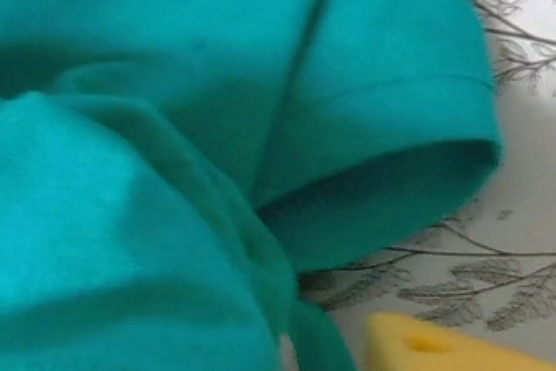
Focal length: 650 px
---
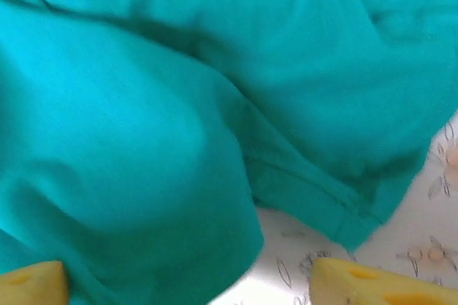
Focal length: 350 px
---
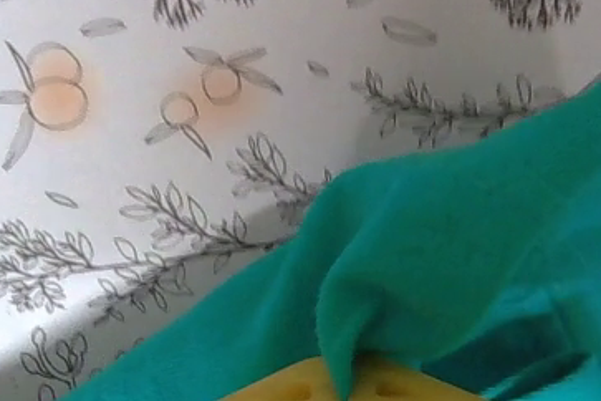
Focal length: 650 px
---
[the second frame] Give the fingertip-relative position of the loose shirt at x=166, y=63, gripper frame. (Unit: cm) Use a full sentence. Reaching the loose shirt at x=166, y=63 means the fingers travel 0.7 cm to the left, 4.6 cm up and 5.1 cm forward.
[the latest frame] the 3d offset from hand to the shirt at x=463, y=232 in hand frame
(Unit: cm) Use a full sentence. The end effector reaches the shirt at x=463, y=232 with its fingertips after moving 1.8 cm to the right, 1.9 cm up and 1.2 cm forward.
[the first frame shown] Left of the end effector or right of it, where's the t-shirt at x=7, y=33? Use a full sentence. With the gripper as reference, the t-shirt at x=7, y=33 sits to the left.
